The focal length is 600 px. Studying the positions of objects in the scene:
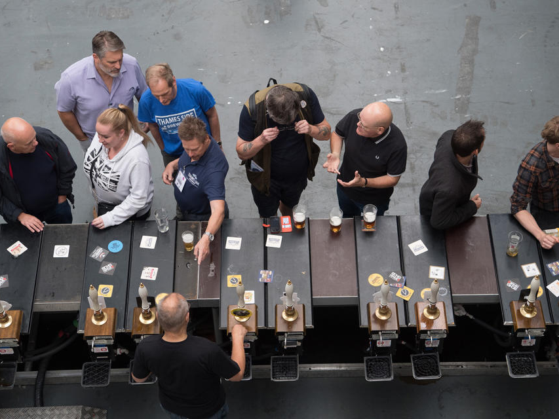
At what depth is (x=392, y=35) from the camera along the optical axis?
20.7ft

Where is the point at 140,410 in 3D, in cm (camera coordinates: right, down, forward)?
(-96, 139, 418)

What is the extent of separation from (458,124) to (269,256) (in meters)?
2.75

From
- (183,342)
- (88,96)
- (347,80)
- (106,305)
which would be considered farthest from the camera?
(347,80)

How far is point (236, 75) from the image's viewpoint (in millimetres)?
6084

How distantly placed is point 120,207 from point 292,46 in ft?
10.1

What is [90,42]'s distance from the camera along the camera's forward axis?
634 centimetres

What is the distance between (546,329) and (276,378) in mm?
1735

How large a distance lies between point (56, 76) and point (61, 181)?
2.32m

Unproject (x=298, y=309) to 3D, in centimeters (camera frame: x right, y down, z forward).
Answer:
(11, 59, 357)

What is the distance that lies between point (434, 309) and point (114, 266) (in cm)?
199

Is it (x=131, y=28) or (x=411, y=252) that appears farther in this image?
(x=131, y=28)

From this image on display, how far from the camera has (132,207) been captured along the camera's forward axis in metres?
3.99

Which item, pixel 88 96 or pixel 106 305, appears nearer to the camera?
pixel 106 305

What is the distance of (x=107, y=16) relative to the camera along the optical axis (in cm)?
656

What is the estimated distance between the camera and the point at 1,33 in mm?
6448

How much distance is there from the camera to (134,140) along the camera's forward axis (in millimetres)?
3972

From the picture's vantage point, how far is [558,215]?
394 cm

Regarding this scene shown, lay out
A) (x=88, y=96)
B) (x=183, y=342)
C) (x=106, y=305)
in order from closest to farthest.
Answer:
(x=183, y=342), (x=106, y=305), (x=88, y=96)

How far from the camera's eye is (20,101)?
5940mm

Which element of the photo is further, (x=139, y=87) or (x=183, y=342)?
(x=139, y=87)

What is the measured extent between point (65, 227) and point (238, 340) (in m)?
1.50

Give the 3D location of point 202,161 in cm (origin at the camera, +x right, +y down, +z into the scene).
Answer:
(-49, -31, 386)
